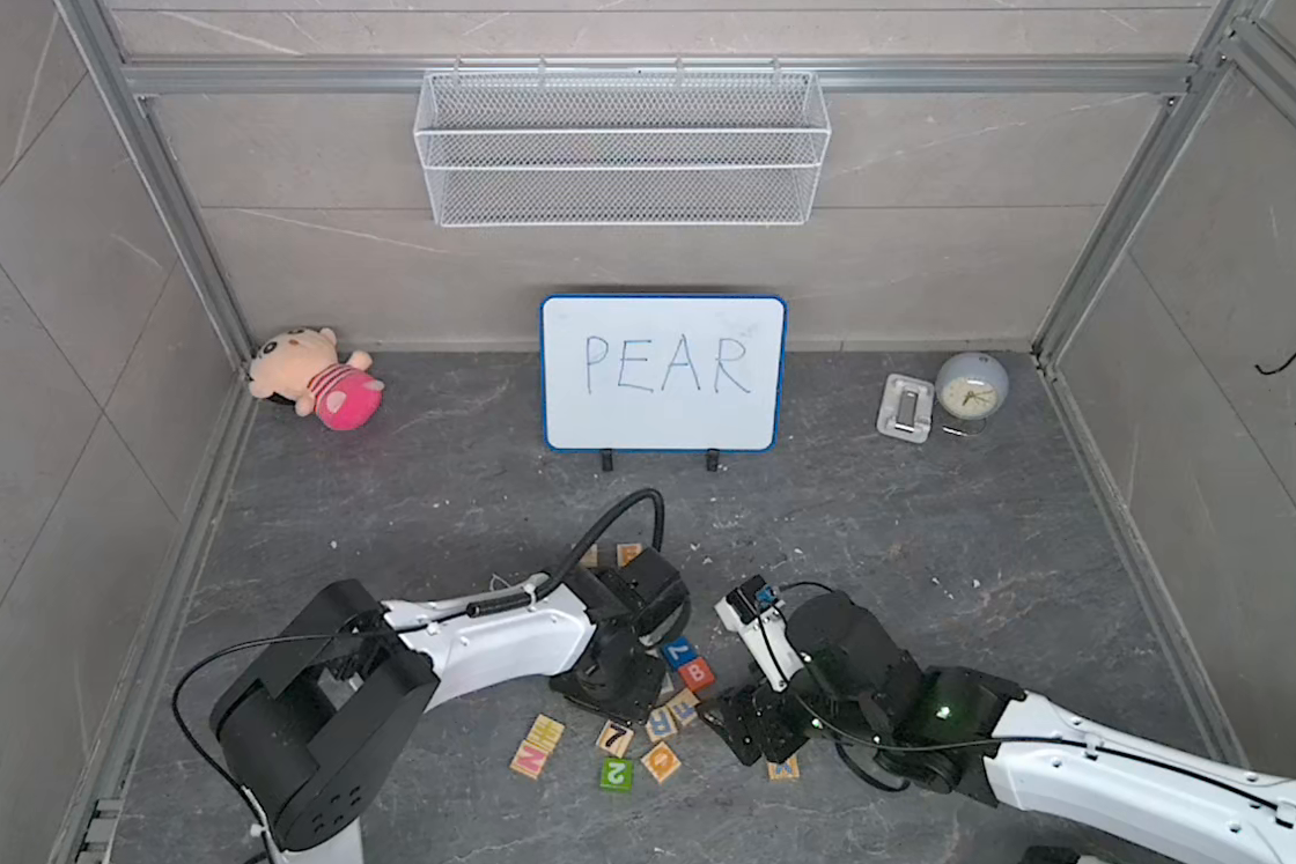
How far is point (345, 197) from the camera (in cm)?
107.1
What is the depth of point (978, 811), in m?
0.834
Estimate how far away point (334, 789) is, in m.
0.464
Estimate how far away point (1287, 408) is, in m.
0.859
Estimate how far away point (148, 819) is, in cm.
83.0
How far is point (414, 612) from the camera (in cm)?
53.3
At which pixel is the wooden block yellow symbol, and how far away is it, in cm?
(544, 731), 86.7 cm
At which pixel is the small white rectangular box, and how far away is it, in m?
(905, 408), 1.144 m
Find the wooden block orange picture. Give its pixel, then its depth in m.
(662, 761), 0.851 m
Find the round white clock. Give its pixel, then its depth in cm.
(972, 385), 109.5 cm
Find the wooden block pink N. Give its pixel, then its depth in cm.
(529, 761), 85.5 cm
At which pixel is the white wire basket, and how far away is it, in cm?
(745, 153), 90.4 cm
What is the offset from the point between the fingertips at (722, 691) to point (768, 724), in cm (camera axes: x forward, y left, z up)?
-10.3, -2.5, 0.4
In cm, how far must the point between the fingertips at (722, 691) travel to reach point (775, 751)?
11.0
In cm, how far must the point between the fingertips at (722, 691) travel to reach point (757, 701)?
11.0
